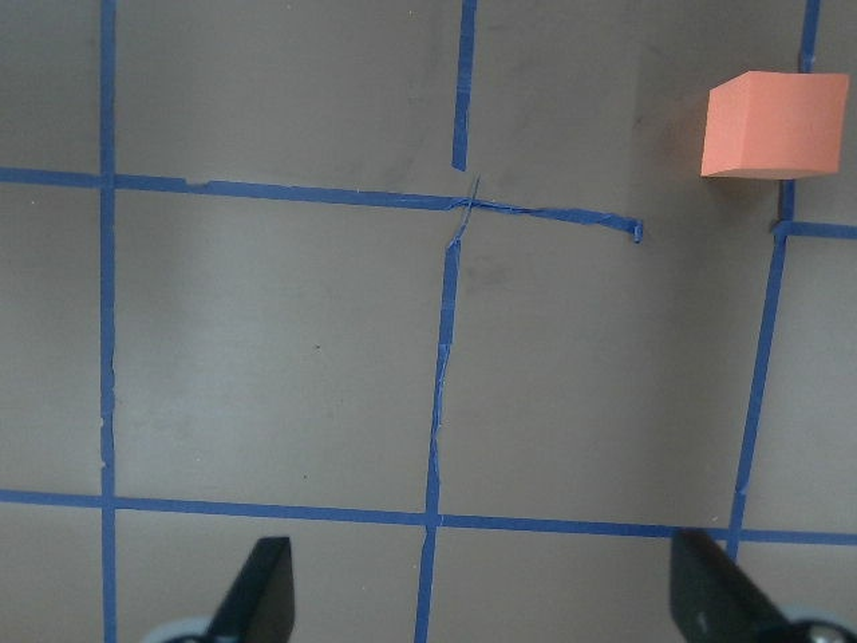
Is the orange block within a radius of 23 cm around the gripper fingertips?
No

